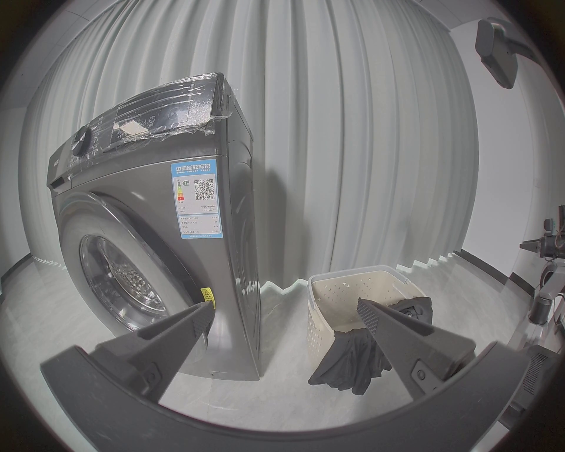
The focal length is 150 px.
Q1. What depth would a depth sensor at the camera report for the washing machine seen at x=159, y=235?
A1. around 203 mm

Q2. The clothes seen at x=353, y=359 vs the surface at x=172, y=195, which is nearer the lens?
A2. the surface at x=172, y=195

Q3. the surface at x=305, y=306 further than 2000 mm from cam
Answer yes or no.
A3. no

